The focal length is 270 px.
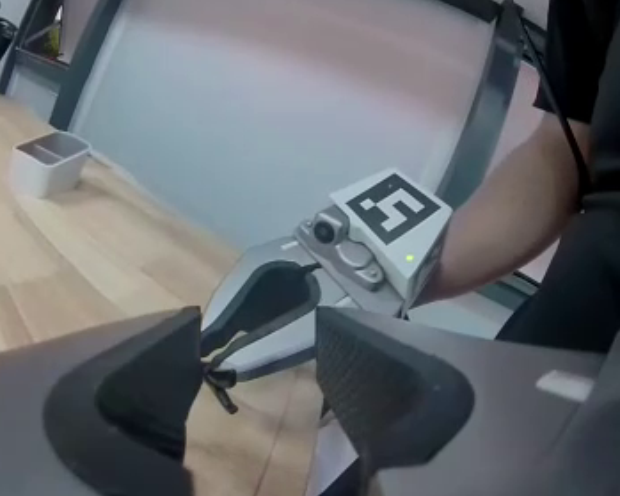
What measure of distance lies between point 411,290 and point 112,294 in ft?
0.97

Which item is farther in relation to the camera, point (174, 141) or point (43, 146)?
point (174, 141)

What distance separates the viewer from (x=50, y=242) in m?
0.25

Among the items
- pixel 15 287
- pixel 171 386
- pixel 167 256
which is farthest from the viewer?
pixel 167 256

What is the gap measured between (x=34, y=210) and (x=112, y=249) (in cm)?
13.7

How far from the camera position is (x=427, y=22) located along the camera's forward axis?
72.6 cm

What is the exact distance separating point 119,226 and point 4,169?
24.8 cm

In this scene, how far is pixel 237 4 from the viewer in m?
0.75

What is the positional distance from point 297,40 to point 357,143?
0.45 m

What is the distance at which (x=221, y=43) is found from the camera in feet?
2.62

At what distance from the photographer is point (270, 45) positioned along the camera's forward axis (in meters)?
0.79

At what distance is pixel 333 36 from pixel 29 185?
992 mm

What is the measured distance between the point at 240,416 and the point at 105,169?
63.7 cm

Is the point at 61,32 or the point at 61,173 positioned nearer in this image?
the point at 61,173

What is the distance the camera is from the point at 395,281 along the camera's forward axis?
0.619 feet

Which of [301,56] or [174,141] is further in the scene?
[174,141]

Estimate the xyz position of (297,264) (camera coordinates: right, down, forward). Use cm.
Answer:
(-0.9, 1.3, 21.2)

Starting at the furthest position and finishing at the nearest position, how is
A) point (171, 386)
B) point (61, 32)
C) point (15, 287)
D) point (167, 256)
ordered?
point (61, 32), point (167, 256), point (15, 287), point (171, 386)

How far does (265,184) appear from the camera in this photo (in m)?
0.92

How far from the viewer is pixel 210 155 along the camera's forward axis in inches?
36.12

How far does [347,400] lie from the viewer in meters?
0.10

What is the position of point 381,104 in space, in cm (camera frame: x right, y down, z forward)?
(25.7, -46.8, 82.0)

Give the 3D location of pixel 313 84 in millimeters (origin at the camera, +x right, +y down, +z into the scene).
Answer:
(31, -559, 820)
